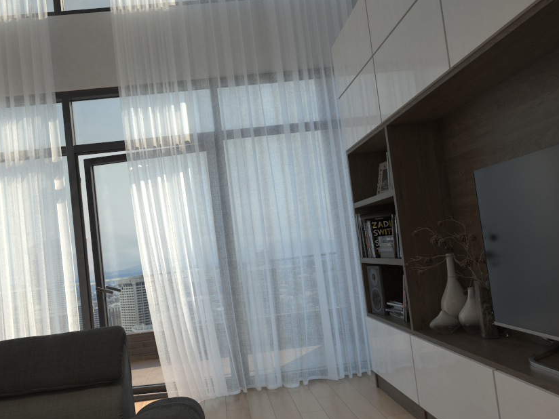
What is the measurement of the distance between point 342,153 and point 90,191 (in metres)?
2.09

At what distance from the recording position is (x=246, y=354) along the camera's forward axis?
4656 millimetres

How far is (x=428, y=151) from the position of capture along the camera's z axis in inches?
134

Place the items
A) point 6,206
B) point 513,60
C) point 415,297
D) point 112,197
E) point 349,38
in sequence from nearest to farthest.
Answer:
1. point 513,60
2. point 415,297
3. point 349,38
4. point 6,206
5. point 112,197

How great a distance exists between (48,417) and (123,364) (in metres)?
0.41

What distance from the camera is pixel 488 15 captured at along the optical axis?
80.9 inches

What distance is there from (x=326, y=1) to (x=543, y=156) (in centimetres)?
318

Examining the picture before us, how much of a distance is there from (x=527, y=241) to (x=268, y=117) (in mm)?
2812

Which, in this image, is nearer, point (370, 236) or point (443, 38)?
point (443, 38)

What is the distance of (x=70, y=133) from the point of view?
187 inches

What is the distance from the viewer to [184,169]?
4546 mm

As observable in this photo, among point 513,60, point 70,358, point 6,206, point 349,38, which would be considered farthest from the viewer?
point 6,206

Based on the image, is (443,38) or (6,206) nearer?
(443,38)

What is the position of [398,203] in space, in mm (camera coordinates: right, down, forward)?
(661, -36, 3359)

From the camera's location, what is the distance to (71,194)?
4.70 metres

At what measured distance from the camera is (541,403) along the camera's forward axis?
2002 millimetres

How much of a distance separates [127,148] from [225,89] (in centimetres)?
90

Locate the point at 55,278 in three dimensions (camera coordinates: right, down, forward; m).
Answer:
(-1.65, 0.51, 4.41)

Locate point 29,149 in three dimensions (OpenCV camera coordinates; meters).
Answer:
(-1.88, -0.45, 4.48)

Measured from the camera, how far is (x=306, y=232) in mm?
4734

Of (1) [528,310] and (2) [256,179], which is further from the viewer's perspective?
(2) [256,179]

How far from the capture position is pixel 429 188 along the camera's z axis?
3384 millimetres

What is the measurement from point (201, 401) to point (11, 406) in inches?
62.4
